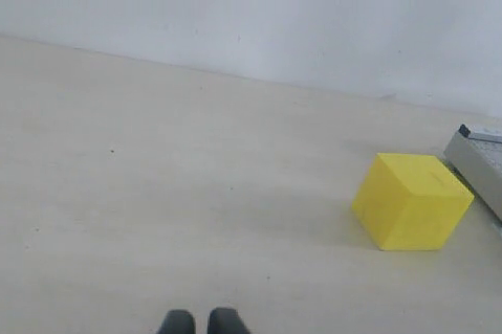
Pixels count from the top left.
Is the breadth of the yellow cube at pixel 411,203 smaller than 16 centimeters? Yes.
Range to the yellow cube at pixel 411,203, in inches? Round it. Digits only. 16
